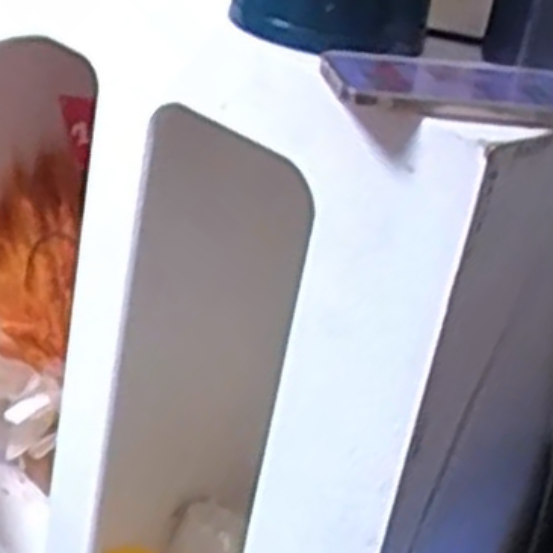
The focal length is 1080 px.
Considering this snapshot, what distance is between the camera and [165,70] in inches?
31.78

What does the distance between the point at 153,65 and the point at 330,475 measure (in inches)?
12.89

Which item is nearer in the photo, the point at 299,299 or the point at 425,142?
the point at 425,142

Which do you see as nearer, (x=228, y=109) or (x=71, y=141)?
(x=228, y=109)

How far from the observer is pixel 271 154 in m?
0.734

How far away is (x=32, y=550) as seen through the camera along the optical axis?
3.644ft

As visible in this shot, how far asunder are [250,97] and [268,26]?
53mm

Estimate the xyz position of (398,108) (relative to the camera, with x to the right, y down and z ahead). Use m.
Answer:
(0.072, -0.101, 0.648)

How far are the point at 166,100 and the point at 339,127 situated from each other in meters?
0.171

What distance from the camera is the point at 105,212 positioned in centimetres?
89.2

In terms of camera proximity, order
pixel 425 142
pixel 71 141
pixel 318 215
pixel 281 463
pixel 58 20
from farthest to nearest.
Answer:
pixel 71 141, pixel 58 20, pixel 281 463, pixel 318 215, pixel 425 142

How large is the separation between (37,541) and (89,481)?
0.125 meters

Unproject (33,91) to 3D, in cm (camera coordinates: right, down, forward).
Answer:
(-27.1, -20.7, 117.9)

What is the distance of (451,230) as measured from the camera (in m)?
0.650

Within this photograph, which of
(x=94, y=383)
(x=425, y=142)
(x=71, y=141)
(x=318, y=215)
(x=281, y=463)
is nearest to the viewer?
(x=425, y=142)

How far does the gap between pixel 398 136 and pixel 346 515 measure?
26.6 cm

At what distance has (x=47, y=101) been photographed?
117.4 cm

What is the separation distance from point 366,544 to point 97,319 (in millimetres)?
323

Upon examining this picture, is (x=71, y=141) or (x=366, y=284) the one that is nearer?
(x=366, y=284)

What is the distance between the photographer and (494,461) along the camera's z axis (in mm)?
863

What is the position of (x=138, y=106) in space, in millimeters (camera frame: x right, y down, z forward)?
(-107, -132, 828)

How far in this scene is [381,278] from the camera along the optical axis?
697 mm

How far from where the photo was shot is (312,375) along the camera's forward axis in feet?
2.482
